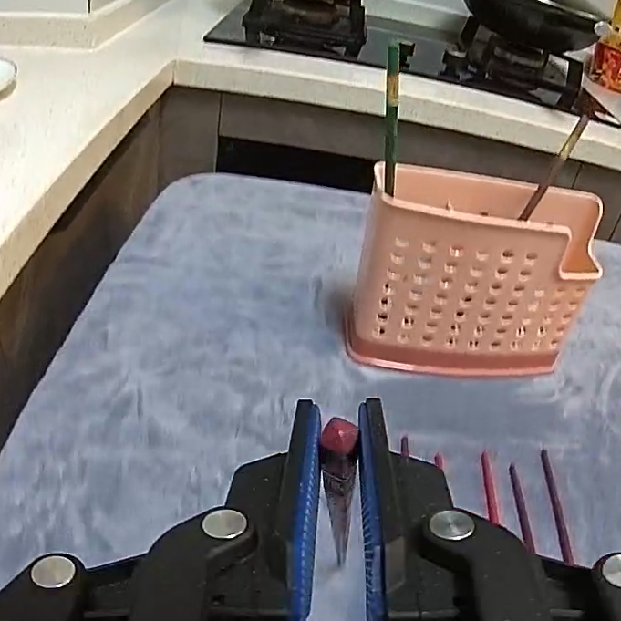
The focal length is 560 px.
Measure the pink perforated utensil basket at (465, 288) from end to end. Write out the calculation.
Actual size ≈ 15.9 cm
Endpoints: (461, 375), (493, 178)
Size in pixels = √((493 − 461)² + (375 − 178)²) = 200 px
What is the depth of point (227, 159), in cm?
87.8
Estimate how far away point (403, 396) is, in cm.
41.8
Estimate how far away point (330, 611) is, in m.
0.275
